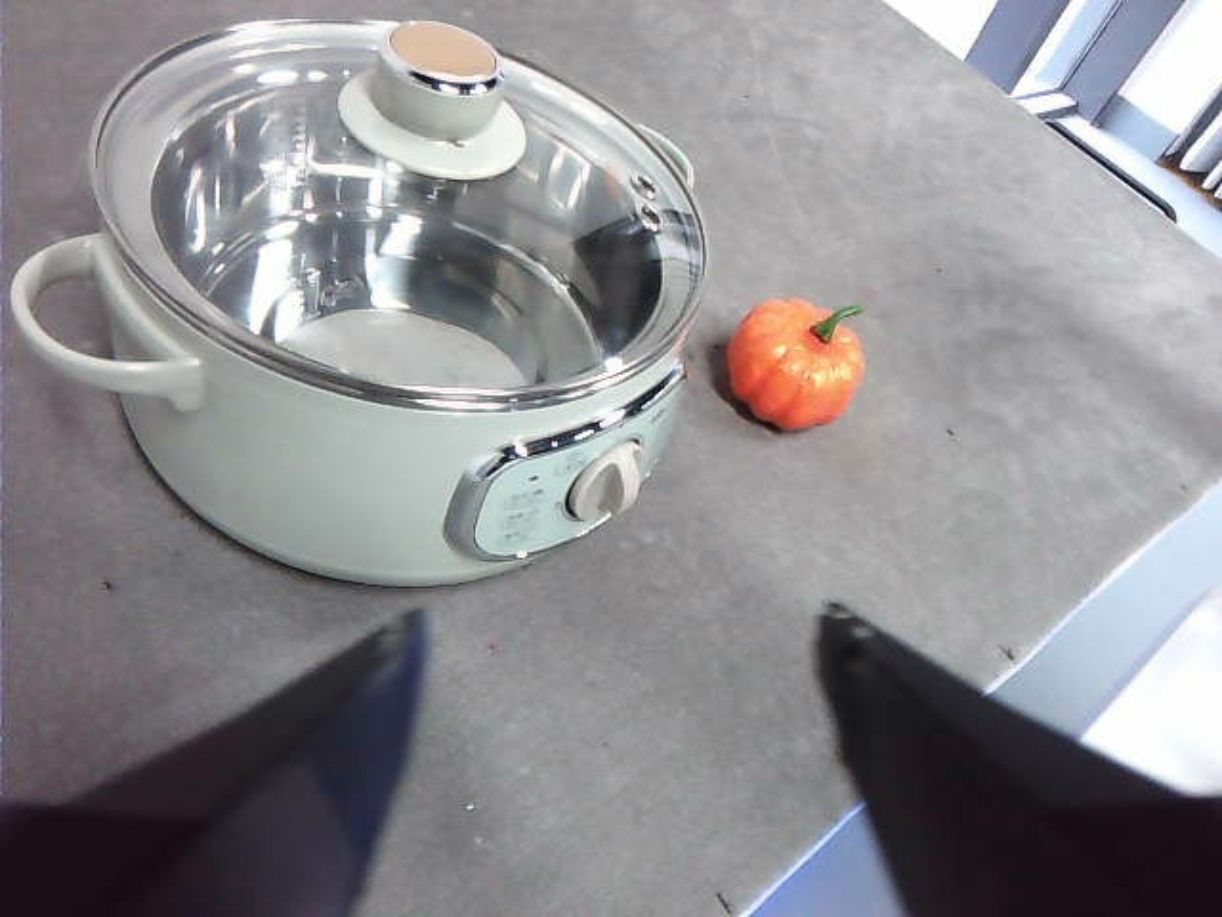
> Please provide the camera-relative position of the round knob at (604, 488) as an (x, y, z) triple in m, using the convention x right, y down, z forward.
(-0.008, 0.011, 0.346)
> Could you estimate the x, y, z coordinates of the lid relative to the camera? I'd like them in m, and the axes are x right, y down, z forward.
(-0.085, -0.118, 0.460)
> Express the location of the pumpkin relative to the camera as a 3D vector in m, with the axes being x right, y down, z forward.
(0.098, -0.056, 0.498)
